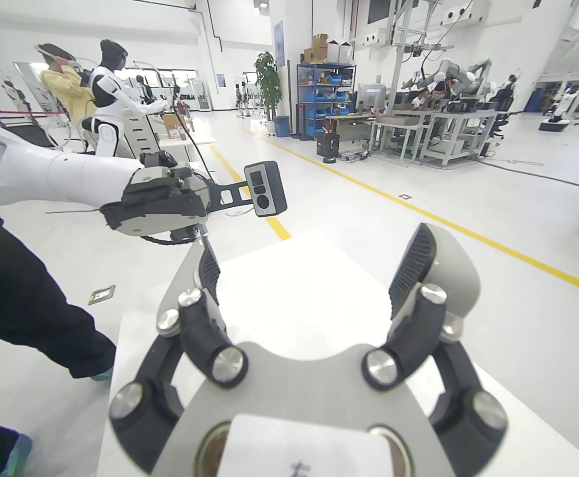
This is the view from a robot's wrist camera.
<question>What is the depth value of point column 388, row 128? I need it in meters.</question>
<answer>3.969 m</answer>
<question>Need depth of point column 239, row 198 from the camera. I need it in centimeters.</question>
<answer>29.2 cm</answer>
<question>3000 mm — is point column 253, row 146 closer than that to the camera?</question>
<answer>No</answer>
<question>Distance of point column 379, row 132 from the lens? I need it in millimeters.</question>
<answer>4195 mm</answer>
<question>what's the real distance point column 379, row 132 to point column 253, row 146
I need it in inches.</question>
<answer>110.3 in</answer>
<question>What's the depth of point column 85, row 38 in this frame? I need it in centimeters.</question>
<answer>450.6 cm</answer>
